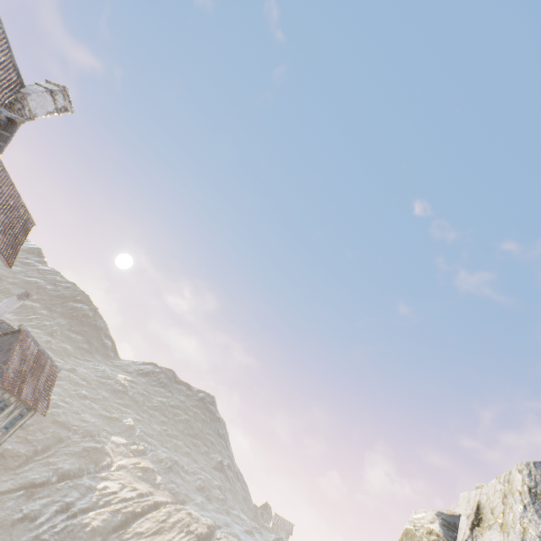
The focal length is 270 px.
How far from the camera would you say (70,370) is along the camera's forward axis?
7488 centimetres

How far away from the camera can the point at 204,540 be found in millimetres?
42250

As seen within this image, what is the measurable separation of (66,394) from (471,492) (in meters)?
76.1

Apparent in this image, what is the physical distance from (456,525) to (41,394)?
102 feet

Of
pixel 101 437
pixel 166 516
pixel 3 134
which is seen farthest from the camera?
pixel 101 437

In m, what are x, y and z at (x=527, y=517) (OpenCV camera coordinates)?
(11.56, 11.10, 12.15)

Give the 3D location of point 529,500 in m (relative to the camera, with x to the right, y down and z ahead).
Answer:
(12.23, 10.87, 12.77)

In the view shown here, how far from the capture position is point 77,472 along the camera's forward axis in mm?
41531

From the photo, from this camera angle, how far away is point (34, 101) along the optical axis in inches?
579

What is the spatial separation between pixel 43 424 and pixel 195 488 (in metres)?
36.1

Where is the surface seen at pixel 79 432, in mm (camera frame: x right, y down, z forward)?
(-36335, 30857, 51562)

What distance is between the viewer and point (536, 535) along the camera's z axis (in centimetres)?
1141

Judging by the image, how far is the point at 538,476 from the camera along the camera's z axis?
13.6 m

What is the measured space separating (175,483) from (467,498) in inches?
2309

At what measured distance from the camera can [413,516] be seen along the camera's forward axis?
19.8m

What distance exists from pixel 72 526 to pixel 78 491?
6.34 meters

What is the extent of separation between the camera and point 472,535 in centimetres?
1448

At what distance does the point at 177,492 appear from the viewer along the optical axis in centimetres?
5350

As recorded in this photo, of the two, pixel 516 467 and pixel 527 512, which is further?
pixel 516 467

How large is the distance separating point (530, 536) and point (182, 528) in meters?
47.2

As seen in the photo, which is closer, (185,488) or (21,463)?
(21,463)

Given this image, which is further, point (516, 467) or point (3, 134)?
point (516, 467)

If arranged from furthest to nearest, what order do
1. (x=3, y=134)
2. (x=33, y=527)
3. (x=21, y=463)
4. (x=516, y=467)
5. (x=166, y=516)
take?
(x=166, y=516) > (x=21, y=463) > (x=33, y=527) > (x=516, y=467) > (x=3, y=134)
